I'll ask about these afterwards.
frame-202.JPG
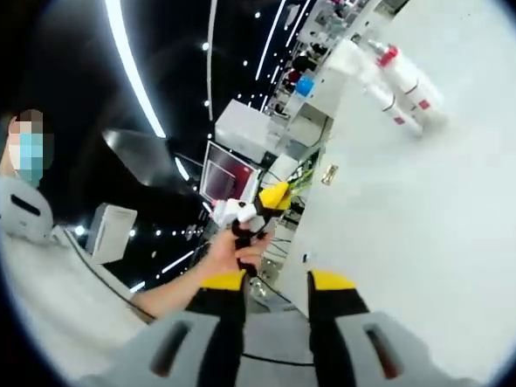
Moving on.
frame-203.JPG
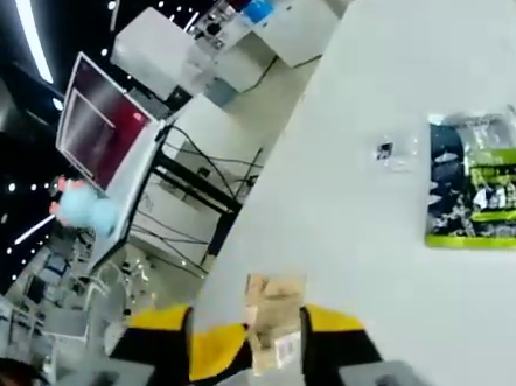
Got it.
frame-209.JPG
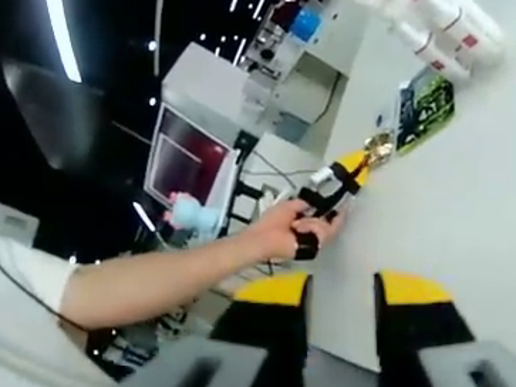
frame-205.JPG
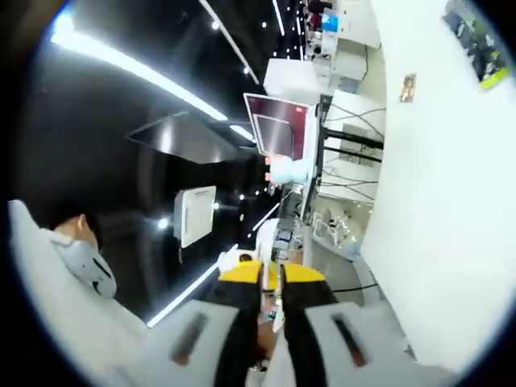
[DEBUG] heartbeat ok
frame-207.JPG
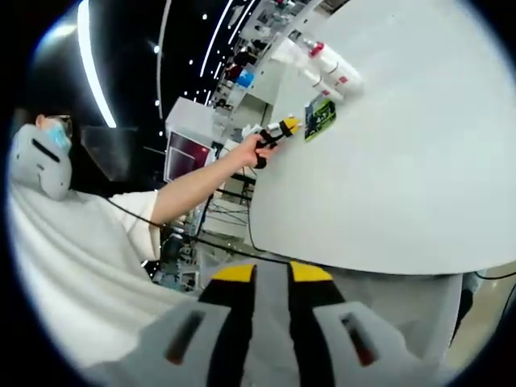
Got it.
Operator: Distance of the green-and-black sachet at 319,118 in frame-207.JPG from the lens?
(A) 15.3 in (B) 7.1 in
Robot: A
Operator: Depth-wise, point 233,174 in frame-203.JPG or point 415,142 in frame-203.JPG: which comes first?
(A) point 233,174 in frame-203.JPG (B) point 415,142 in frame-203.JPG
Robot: B
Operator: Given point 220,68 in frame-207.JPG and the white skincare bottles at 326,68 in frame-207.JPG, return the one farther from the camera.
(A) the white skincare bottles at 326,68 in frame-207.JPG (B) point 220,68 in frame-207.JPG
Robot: B
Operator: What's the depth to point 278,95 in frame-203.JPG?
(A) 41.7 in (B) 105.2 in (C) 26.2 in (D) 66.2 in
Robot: B
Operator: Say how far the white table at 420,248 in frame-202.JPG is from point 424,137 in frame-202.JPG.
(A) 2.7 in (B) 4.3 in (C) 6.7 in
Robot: C
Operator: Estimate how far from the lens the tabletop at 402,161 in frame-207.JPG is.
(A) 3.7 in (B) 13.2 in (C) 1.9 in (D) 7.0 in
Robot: D
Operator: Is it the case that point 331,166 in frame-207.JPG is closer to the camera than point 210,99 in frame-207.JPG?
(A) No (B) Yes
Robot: B
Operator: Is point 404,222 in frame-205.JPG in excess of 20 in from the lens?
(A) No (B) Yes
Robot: A
